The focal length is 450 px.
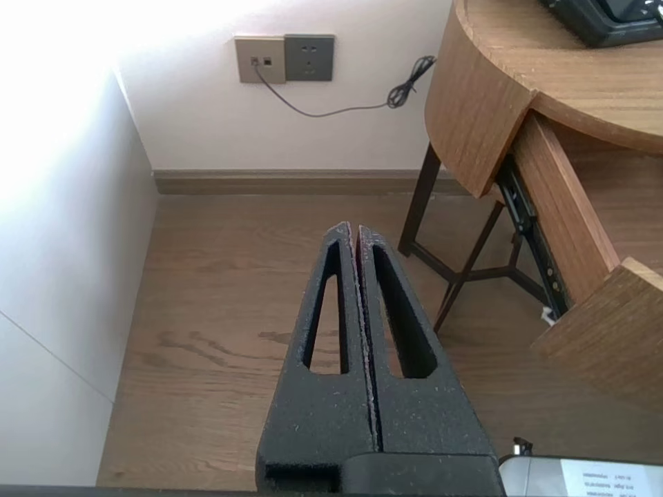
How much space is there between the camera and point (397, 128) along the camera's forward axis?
3.074 ft

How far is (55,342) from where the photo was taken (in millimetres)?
595

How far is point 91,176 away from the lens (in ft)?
2.289

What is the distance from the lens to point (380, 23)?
2.439 feet

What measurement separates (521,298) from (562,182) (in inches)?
22.85

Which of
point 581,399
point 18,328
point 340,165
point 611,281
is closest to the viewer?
point 611,281

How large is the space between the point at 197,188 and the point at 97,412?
532 millimetres

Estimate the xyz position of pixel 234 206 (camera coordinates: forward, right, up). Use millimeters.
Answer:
(1046, -227, 99)

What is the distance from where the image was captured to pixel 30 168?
0.541 m

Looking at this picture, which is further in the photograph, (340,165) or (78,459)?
(340,165)

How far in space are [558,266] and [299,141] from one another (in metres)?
0.655

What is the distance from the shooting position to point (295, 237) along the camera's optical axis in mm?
1002

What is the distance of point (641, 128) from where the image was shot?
1.292ft

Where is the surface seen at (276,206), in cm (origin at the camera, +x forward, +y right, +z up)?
(105.1, -12.9, 9.9)

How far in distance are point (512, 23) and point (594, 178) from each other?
0.617 ft

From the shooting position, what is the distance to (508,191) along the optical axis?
484 mm

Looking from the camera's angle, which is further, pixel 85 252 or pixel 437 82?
pixel 85 252

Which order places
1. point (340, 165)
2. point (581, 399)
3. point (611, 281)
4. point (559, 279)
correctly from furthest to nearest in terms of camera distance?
point (340, 165) > point (581, 399) > point (559, 279) > point (611, 281)

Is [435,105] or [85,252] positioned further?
[85,252]

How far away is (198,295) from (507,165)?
64.7 centimetres

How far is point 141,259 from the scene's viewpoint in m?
0.930

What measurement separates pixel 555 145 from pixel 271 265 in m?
0.641

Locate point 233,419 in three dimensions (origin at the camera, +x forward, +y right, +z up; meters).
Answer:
(0.763, -0.170, -0.295)
